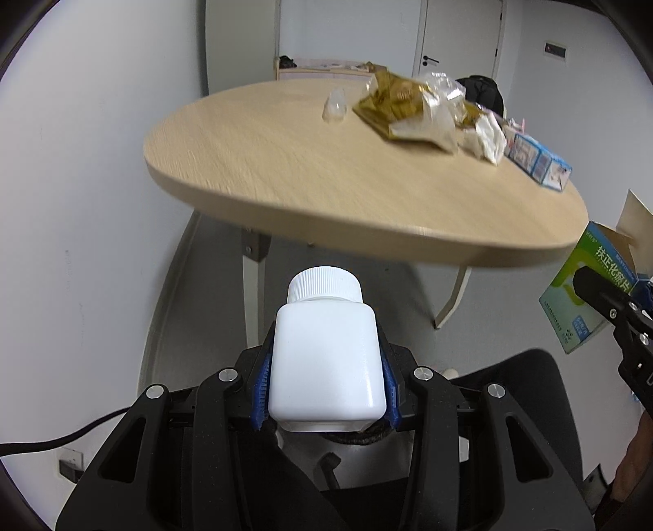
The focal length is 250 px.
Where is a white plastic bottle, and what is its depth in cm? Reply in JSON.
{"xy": [325, 373], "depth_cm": 7.4}
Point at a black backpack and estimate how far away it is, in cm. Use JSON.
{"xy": [484, 92], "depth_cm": 75.0}
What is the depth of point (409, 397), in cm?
6.7
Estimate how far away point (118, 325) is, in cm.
55.6
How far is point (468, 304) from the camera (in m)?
0.979
